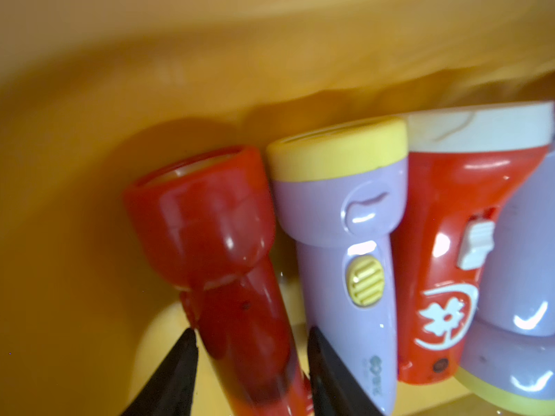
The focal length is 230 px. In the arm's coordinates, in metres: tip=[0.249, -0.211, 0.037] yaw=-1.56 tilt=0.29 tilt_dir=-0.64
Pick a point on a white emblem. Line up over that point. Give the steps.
White emblem: at (447, 317)
Spot straight below the gripper: (253, 338)
Gap right in the image ≈ 0.078 m
Gap up in the image ≈ 0.008 m
Image right, in the arm's axes = (cos(yaw), sin(yaw)) = (cos(-1.56), sin(-1.56)) = (0.011, -1.000)
Image up, in the arm's axes = (-sin(yaw), cos(yaw)) = (1.000, 0.011)
Move = gap right × image right + gap up × image up = 0.078 × (0.011, -1.000) + 0.008 × (1.000, 0.011) = (0.009, -0.078) m
Goal = tip + move = (0.249, -0.211) + (0.009, -0.078) = (0.258, -0.289) m
Length of the move = √(0.009² + (-0.078)²) = 0.079 m
Already lined up (within 0.02 m)? 0.079 ≥ 0.02, so no
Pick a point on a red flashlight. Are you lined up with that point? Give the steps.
Red flashlight: at (200, 205)
Spot straight below the gripper: (253, 338)
Gap right in the image ≈ -0.017 m
Gap up in the image ≈ 0.056 m
Image right, in the arm's axes = (cos(yaw), sin(yaw)) = (cos(-1.56), sin(-1.56)) = (0.011, -1.000)
Image up, in the arm's axes = (-sin(yaw), cos(yaw)) = (1.000, 0.011)
Move = gap right × image right + gap up × image up = -0.017 × (0.011, -1.000) + 0.056 × (1.000, 0.011) = (0.056, 0.018) m
Goal = tip + move = (0.249, -0.211) + (0.056, 0.018) = (0.305, -0.193) m
Length of the move = √(0.056² + 0.018²) = 0.059 m
Lined up (within 0.02 m)? 0.059 ≥ 0.02, so no
